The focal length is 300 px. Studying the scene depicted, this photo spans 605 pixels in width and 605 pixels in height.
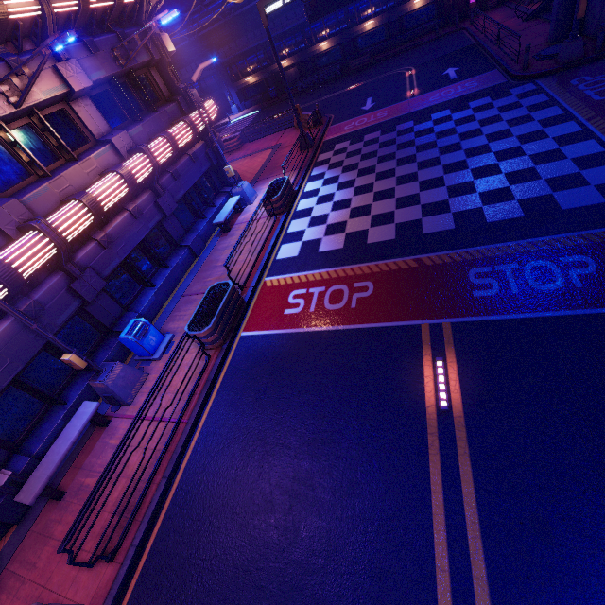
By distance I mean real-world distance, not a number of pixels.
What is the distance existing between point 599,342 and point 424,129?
13829 mm

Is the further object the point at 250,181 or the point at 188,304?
the point at 250,181

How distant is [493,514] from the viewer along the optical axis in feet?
15.3

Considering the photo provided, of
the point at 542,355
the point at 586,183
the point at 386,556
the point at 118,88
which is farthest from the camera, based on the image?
the point at 118,88

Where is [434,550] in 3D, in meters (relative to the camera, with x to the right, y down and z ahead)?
(2.02, 3.80, 4.63)

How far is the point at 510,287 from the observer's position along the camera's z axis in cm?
732

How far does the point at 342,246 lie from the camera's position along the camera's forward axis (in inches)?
435

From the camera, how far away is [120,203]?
11117 mm

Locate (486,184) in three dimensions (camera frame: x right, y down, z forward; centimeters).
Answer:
(638, -408, 1049)

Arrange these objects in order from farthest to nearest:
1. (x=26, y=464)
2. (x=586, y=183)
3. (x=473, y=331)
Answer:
(x=586, y=183) > (x=26, y=464) > (x=473, y=331)

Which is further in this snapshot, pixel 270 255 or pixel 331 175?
pixel 331 175

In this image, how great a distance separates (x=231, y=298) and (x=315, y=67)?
3875 centimetres

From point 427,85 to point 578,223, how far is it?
697 inches

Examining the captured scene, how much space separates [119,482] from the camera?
727 centimetres

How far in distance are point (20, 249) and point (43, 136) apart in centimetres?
442

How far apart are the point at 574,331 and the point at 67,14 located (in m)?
16.4

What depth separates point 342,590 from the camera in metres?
4.69

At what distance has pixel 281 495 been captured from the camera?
5953 mm

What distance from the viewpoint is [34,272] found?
796cm

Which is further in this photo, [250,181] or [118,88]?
[250,181]

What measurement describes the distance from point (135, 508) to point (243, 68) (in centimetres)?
4588

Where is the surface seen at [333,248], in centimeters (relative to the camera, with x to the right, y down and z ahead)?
(114, -201, 1118)

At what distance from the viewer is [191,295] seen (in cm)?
1212
